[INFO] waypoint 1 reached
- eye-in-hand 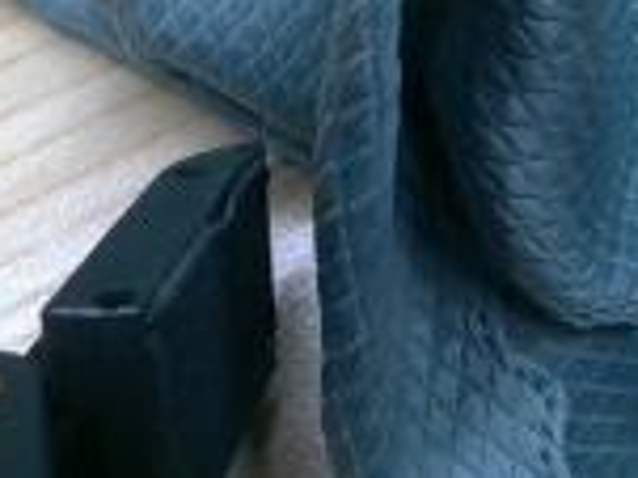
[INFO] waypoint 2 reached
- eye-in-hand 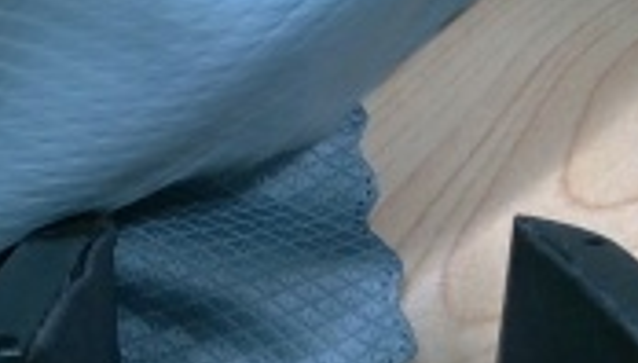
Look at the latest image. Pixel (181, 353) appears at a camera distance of 9.3 centimetres.
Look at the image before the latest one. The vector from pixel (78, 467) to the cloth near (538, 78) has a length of 4.5 centimetres.
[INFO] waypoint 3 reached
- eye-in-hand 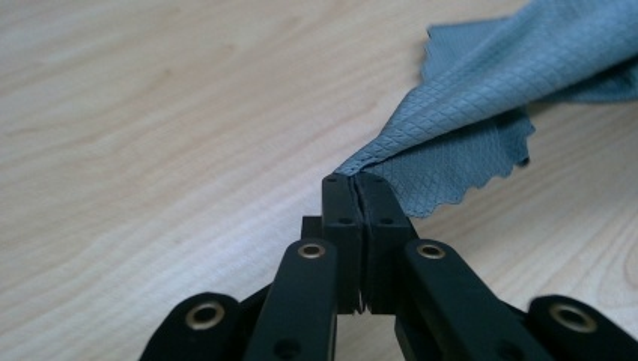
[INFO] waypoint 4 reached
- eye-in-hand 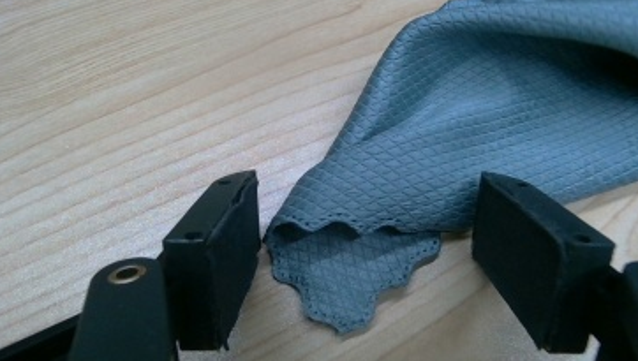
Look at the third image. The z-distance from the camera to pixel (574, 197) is 14.3 centimetres.
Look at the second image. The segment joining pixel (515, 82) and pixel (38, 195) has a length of 9.0 centimetres.
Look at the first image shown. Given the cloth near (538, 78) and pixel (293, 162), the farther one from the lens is pixel (293, 162).
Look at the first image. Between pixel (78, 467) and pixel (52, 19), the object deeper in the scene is pixel (52, 19).
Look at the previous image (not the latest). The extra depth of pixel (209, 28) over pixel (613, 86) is 5.7 centimetres.
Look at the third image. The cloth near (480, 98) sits 13.6 centimetres from the camera.
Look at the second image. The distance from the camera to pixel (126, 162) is 8.1 centimetres.
